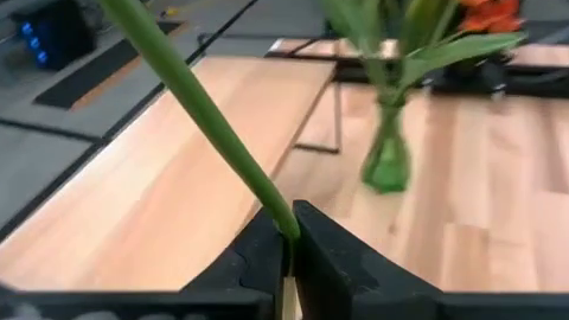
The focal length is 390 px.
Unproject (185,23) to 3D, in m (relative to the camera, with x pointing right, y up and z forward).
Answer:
(-0.895, 1.235, 3.373)

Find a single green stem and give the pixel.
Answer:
[180,84]

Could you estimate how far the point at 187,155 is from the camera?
14.90 inches

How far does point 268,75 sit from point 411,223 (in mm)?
253

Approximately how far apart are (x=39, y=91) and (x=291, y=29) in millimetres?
1979

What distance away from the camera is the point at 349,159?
57.1cm

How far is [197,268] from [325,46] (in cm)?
64.6

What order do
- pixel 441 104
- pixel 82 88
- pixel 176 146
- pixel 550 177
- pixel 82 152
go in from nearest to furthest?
pixel 176 146, pixel 550 177, pixel 441 104, pixel 82 152, pixel 82 88

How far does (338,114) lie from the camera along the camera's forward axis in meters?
0.654

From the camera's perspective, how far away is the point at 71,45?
3033mm

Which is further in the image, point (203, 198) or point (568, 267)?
point (568, 267)

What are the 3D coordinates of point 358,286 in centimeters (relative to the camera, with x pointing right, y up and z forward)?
(1.2, -2.0, 6.3)

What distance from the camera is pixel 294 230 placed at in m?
0.089

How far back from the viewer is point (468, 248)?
17.27 inches

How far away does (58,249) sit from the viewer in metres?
0.300

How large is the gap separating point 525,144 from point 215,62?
0.448m

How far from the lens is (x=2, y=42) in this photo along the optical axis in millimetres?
2912

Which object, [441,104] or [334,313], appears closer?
[334,313]
